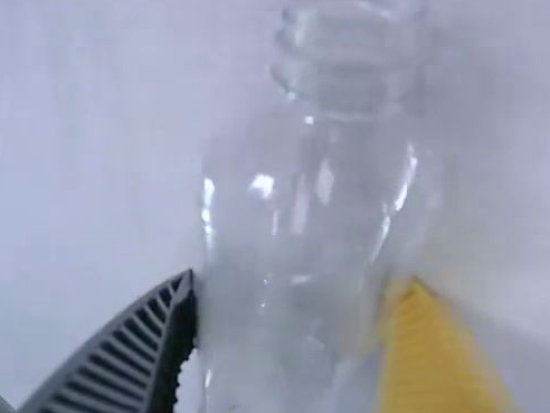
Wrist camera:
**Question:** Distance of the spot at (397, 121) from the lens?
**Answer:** 4.4 inches

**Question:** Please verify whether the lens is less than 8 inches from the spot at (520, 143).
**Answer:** yes

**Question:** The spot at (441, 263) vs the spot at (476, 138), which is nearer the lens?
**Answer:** the spot at (476, 138)

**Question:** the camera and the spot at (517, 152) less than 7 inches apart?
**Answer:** yes

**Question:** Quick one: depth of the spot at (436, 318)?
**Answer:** 4.5 inches

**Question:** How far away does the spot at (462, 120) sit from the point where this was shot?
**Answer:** 4.2 inches

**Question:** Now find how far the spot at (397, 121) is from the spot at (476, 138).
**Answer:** 0.6 inches

